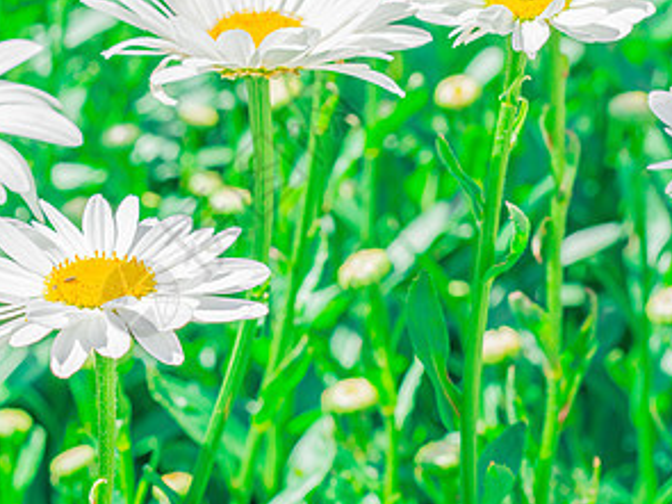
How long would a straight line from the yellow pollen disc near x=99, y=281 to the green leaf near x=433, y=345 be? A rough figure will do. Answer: 7 cm.
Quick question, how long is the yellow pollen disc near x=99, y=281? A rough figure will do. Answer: 2 cm.
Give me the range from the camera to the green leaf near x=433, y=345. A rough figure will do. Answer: 43 cm.
